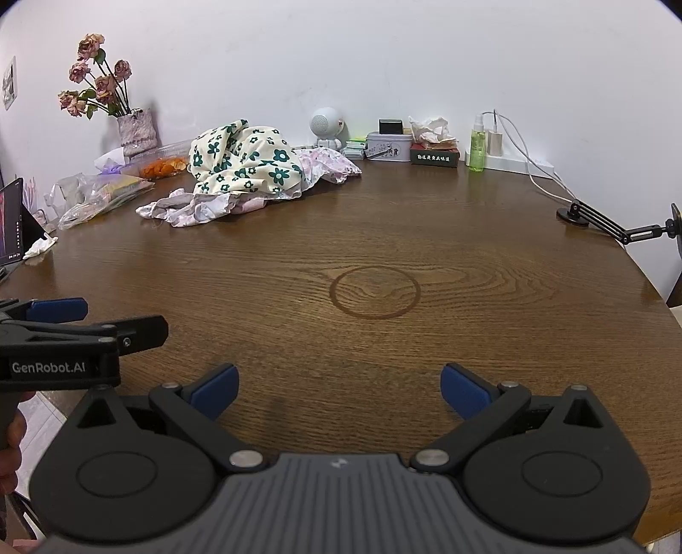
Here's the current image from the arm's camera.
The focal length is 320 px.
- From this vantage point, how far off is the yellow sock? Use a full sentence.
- I'd need a view that shows the yellow sock, and this one doesn't.
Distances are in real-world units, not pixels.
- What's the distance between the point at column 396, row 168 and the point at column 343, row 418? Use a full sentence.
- The straight-line distance between the point at column 396, row 168 and the point at column 343, row 418 is 56.7 cm.
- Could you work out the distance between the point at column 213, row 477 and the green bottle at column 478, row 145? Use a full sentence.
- distance from the point at column 213, row 477 to the green bottle at column 478, row 145 is roughly 71.0 cm
